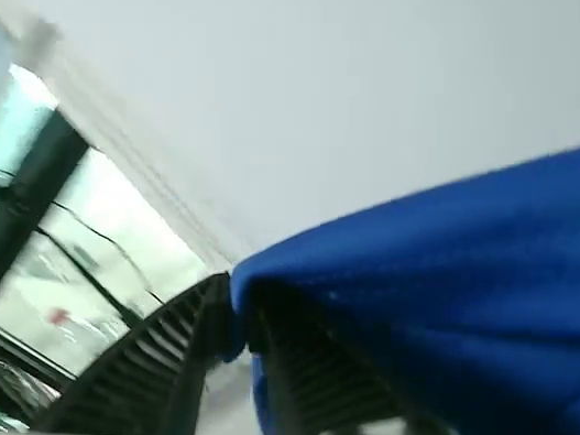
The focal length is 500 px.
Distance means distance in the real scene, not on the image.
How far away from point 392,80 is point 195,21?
0.222m

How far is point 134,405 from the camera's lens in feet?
0.277

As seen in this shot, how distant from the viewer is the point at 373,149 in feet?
1.742

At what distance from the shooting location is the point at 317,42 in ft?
1.628

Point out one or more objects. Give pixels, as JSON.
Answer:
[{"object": "blue shirt", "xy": [444, 267]}]

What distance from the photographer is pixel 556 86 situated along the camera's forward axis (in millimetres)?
436

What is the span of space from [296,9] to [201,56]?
0.409 feet

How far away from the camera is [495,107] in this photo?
18.30 inches

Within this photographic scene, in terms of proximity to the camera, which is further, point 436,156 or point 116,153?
point 116,153

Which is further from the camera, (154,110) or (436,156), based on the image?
(154,110)

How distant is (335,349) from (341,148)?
1.482ft

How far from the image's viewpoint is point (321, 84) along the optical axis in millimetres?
517

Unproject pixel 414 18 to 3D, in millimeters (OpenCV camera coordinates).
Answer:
(114, -184, 459)

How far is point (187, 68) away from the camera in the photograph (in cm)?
56.5

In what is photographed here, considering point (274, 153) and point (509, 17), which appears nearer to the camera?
point (509, 17)

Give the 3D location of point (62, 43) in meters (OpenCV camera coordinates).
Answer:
(-0.296, -0.226, 0.628)

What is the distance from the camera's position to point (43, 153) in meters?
1.051

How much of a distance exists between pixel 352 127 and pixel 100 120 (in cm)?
35.2
